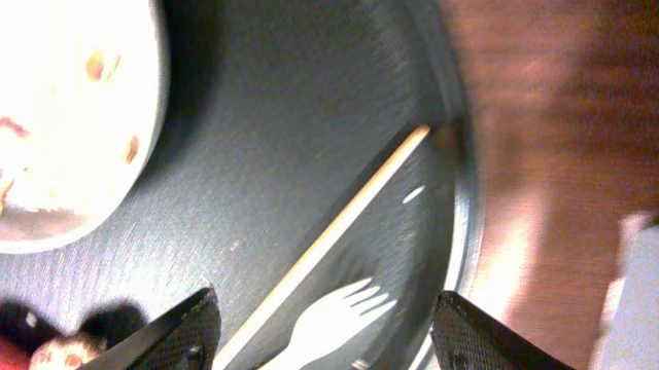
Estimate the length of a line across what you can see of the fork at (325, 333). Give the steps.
Physical span ≈ 2.7 cm
Endpoints: (306, 308), (337, 348)
Span in pixels = sqrt((337 - 306)^2 + (348 - 308)^2) = 51 px
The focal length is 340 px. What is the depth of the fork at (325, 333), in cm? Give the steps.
Distance = focal length * physical span / span in pixels = 340 * 2.7 / 51 = 18.0 cm
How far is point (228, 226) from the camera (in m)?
0.166
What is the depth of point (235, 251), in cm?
16.9
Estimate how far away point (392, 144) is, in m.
0.143
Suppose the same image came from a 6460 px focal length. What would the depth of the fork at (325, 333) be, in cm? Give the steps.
Distance = focal length * physical span / span in pixels = 6460 * 2.7 / 51 = 342.0 cm
